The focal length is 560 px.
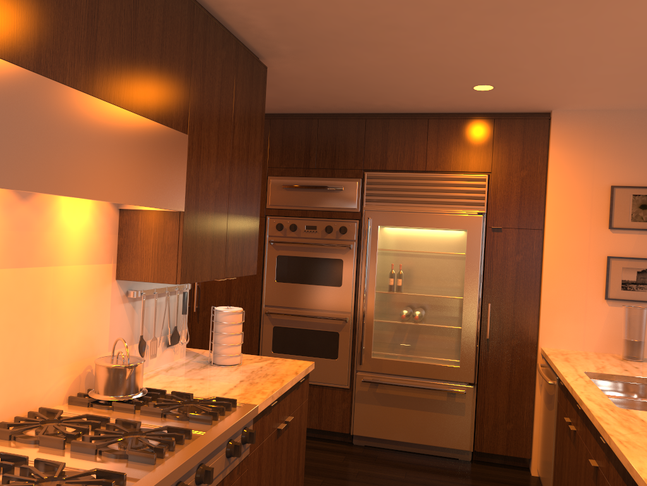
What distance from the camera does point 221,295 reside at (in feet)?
15.1

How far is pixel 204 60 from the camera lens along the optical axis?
7.98ft

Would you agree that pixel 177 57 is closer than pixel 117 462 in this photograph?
No

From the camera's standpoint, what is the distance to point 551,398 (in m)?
3.51

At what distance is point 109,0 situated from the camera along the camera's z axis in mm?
1784

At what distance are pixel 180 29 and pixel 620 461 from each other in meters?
2.28

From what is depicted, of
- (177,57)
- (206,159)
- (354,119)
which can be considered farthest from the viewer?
(354,119)

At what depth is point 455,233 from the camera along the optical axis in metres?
4.16

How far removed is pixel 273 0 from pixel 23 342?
1656mm

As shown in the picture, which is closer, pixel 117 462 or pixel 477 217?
pixel 117 462

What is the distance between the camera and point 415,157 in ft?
13.9

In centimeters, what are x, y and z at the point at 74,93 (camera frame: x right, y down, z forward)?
(-73, -44, 164)

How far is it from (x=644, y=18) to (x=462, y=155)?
6.06 ft

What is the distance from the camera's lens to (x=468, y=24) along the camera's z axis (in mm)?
2515

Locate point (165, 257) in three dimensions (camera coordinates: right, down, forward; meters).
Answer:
(-0.66, 0.06, 2.35)

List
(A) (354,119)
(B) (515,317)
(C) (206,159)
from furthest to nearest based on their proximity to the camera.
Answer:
(A) (354,119) → (B) (515,317) → (C) (206,159)

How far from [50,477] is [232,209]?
1567 mm

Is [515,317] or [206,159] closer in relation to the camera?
[206,159]

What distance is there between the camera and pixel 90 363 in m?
2.27

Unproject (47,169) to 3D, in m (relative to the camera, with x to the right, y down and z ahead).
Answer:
(-0.77, -0.20, 1.55)

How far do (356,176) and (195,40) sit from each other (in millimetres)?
2173

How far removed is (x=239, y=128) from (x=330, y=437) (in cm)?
273

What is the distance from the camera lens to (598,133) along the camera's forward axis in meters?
3.89
